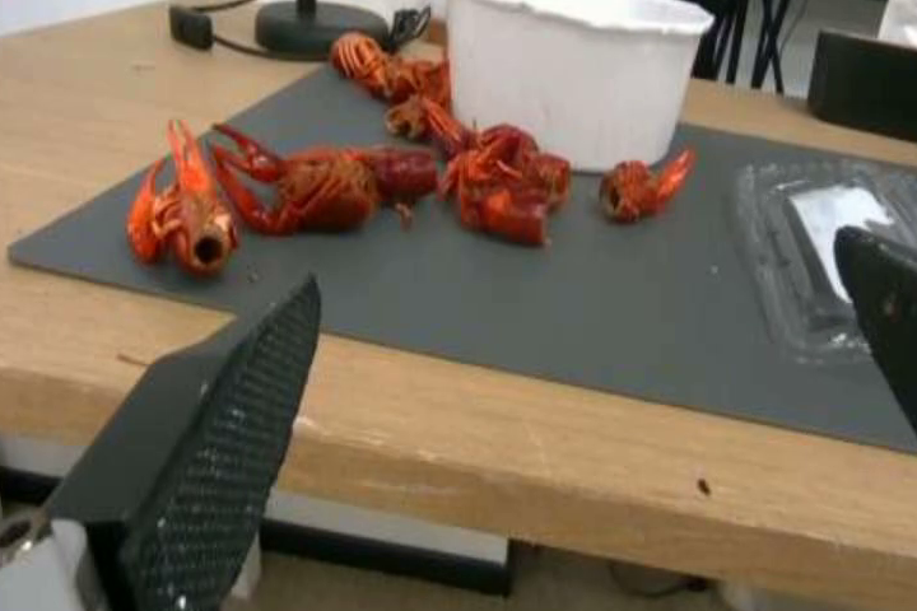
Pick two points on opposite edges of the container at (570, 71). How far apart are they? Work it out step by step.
Physical size ≈ 18.0 cm
Edges: (448, 44), (683, 96)
Apparent size = √((683 − 448)² + (96 − 44)²) = 241 px
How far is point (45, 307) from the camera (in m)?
0.261
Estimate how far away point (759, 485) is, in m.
0.228
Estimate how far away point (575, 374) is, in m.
0.268
